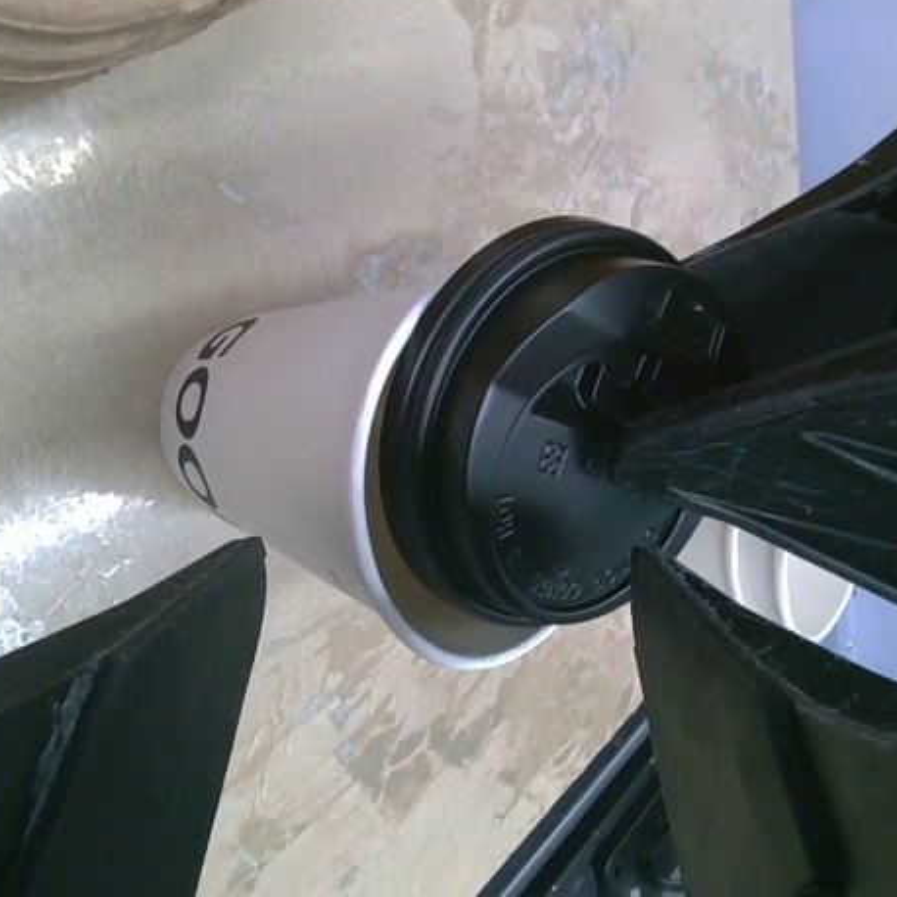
Is the cup at (298,447) left or right of the gripper, and by how much in inches? Format: JSON Use signs: + is left. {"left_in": 1.1}
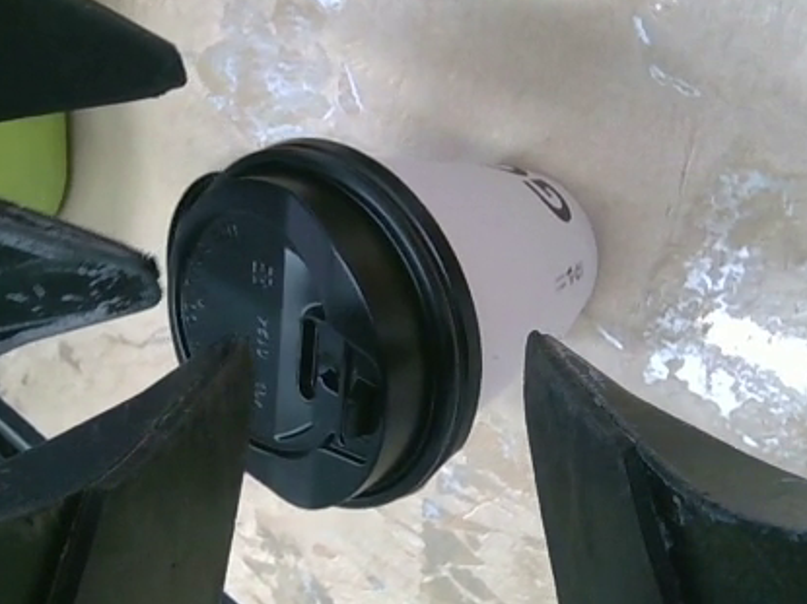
Is the coffee at (341,327) left or right of the gripper, and by how much in inches? Format: JSON Count left as positive. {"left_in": 0.4}
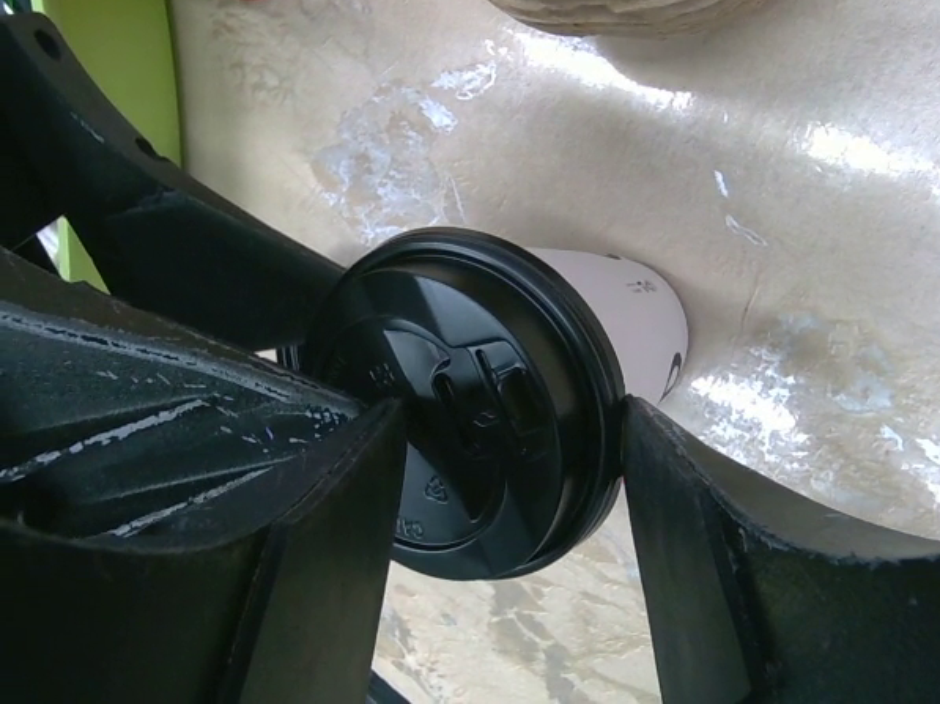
Is the lid left or right of the gripper, and by how much in inches? Format: JSON Use signs: + is left. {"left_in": 0.3}
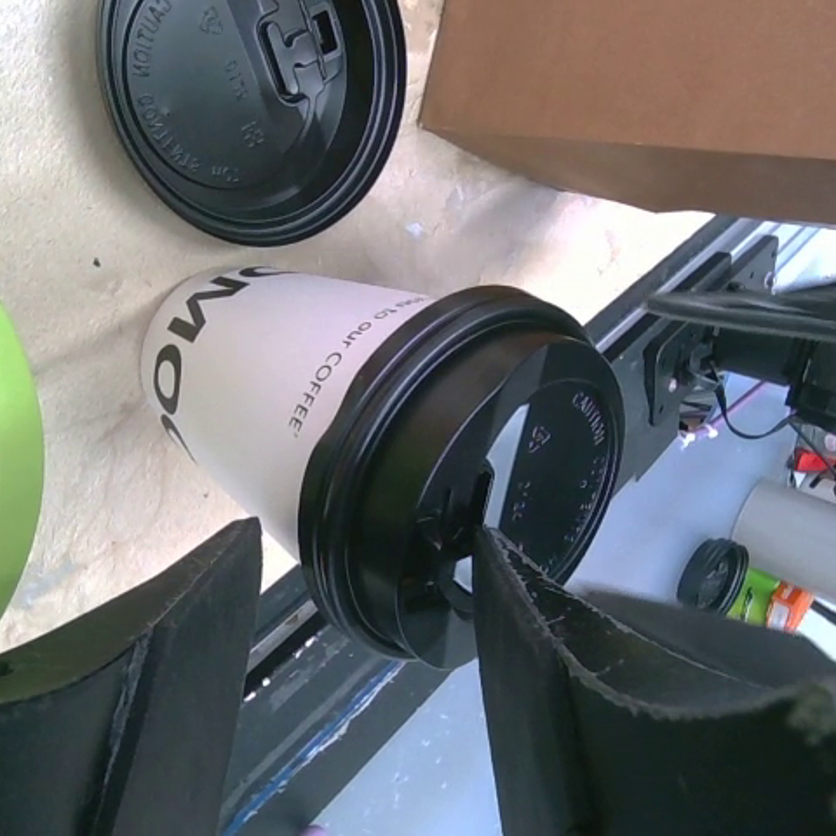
Is the loose black lid left or right of the gripper, and by how much in inches? Format: JSON Count left as positive. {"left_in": 1.4}
